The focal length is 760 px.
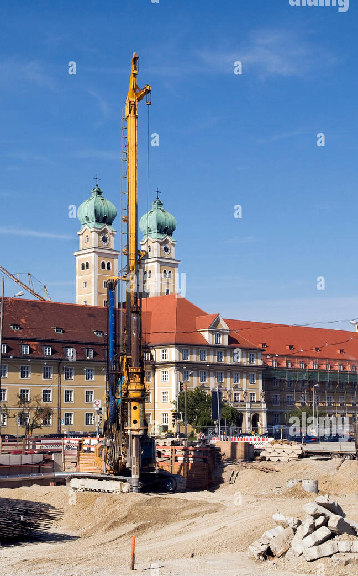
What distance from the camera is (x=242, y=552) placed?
21.9 meters

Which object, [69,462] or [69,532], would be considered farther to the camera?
[69,462]

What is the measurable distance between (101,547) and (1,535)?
3.19 m

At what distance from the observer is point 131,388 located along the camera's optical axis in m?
32.3

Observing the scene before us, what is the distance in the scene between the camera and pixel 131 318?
3277cm

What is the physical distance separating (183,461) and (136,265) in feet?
40.9

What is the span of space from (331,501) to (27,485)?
20975 mm

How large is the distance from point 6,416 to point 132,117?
4437cm

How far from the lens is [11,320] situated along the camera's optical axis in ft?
251

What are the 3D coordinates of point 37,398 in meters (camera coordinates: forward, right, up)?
(73.82, -13.87, -10.89)

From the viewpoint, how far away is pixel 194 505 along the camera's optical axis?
2941 cm

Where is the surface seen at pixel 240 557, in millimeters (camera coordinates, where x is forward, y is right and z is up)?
(21355, 1748, -7655)

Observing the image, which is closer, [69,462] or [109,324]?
[109,324]

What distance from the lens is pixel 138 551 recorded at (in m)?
22.5

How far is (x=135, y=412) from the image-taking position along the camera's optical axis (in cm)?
3235

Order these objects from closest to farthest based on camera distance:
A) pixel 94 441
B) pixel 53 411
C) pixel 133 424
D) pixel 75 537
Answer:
pixel 75 537 → pixel 133 424 → pixel 94 441 → pixel 53 411

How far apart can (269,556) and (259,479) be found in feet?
61.4

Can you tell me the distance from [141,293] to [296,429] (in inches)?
1640

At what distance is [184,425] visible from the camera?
72.7m

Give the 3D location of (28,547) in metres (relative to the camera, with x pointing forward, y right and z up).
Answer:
(23.19, -4.67, -8.07)

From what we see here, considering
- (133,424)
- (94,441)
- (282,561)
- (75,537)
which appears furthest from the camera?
(94,441)

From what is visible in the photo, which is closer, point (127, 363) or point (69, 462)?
point (127, 363)

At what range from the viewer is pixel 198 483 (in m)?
39.3
